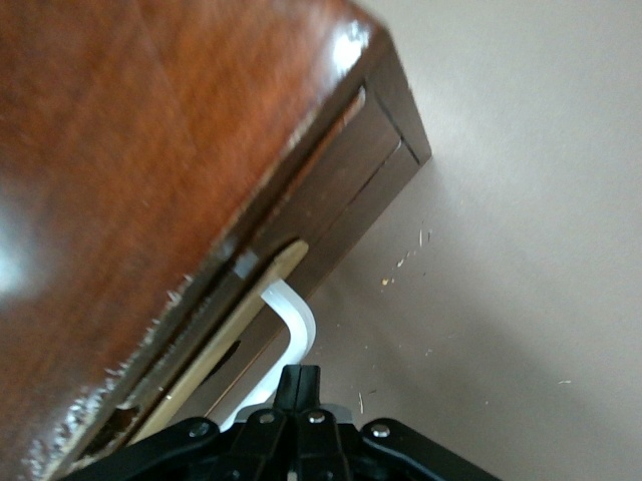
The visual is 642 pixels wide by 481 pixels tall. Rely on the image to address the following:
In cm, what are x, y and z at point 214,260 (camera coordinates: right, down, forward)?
(-3.1, 0.4, 11.0)

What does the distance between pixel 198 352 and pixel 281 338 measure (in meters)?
0.182

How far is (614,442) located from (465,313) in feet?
0.417

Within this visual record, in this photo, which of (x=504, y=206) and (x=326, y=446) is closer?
(x=326, y=446)

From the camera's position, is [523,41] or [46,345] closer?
[46,345]

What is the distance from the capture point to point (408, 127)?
169mm

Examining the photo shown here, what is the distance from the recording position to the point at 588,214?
10.08 inches

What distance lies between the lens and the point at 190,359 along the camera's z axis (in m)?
0.154

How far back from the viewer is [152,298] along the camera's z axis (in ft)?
0.369

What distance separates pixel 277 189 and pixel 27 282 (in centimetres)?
9.2

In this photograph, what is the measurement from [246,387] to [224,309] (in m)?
0.233

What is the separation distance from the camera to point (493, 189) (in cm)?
27.3

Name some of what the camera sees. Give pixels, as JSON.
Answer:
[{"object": "drawer", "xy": [346, 196]}]

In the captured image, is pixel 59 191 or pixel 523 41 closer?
pixel 59 191

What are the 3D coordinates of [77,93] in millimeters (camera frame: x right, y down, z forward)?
(-73, -45, 114)

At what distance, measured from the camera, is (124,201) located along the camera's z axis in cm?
11.2

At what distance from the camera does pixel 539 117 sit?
0.260m

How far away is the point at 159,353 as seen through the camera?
12.6 cm
